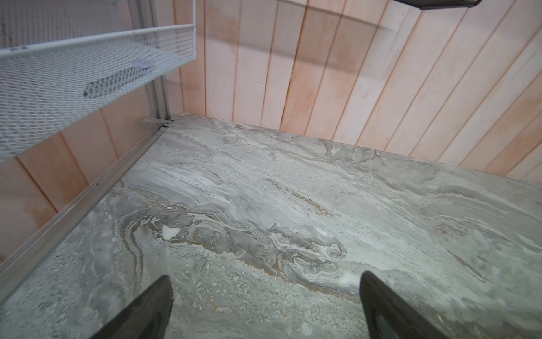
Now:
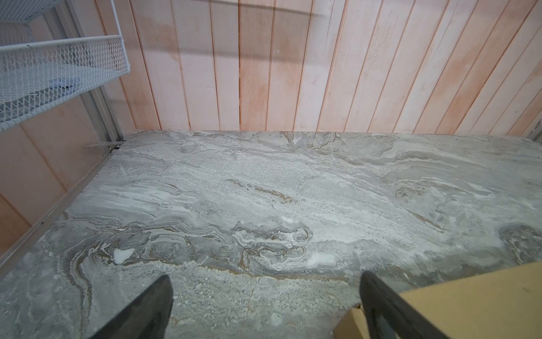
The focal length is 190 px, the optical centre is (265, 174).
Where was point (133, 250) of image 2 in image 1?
[179, 230]
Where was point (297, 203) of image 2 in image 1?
[333, 217]
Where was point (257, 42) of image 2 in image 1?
[316, 47]
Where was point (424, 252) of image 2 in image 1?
[462, 299]
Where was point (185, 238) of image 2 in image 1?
[225, 229]
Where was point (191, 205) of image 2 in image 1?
[232, 197]
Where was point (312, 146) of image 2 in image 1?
[350, 160]
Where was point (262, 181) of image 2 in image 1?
[299, 187]
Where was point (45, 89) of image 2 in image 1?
[128, 69]
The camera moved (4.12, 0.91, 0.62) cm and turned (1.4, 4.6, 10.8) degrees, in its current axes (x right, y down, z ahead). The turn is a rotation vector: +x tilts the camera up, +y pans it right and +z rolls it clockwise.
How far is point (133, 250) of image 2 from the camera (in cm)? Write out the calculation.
Same point in image 1: (179, 230)
Lens distortion: small
Without the rotation = (179, 230) rotated by (-1.4, -4.6, -10.8) degrees = (172, 255)
Parallax in x = 172 - 133 = 39 px
Pixels from centre = 172 - 265 = -93 px
Depth = (focal length × move right - pixels from centre × move ahead) / parallax = (190 × 4.12 - (-93) × 0.62) / 39 = (782.8 - (-57.66)) / 39 = 840.46 / 39 = 21.6 cm
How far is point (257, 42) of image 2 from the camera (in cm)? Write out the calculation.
Same point in image 1: (316, 47)
Lens distortion: small, but non-square pixels can throw off triangulation
Depth by eye ≈ 38.6 cm
